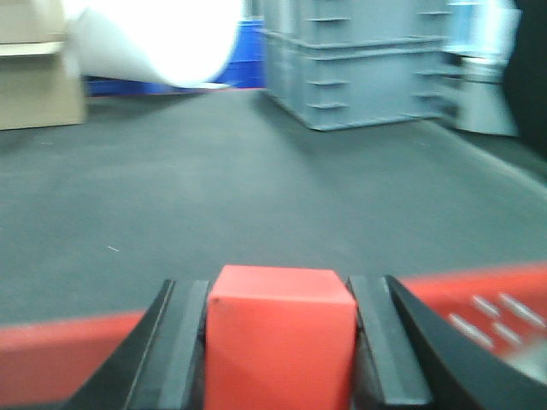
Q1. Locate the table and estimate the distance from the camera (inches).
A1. (256, 197), 33.4 in

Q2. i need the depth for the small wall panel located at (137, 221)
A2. Not visible

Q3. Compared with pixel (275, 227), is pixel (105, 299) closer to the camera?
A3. Yes

